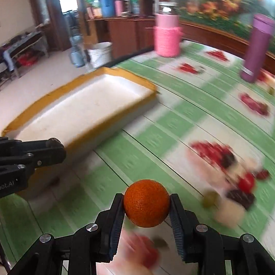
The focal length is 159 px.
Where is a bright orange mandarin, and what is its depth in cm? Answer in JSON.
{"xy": [147, 206], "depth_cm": 10.1}
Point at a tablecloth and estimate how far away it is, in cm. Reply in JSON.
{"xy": [167, 129], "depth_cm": 26.0}
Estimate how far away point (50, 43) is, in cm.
255.3
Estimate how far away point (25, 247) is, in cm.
15.3
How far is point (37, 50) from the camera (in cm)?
262.4
